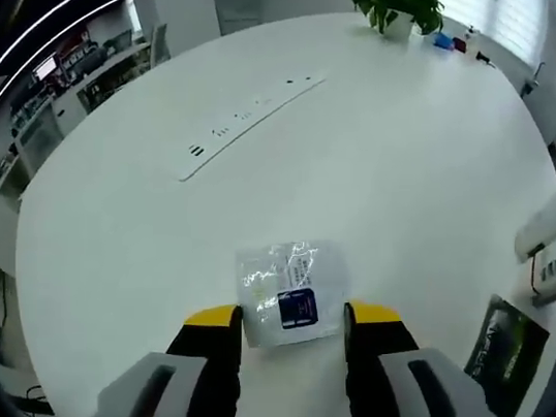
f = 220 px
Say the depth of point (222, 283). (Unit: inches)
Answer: 6.4 in.
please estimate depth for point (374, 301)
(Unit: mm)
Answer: 141 mm.
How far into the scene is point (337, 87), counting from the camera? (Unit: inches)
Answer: 12.1 in.
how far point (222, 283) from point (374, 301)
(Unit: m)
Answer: 0.118 m.
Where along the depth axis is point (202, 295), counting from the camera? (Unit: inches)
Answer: 6.2 in.
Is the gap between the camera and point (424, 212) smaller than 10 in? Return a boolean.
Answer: True
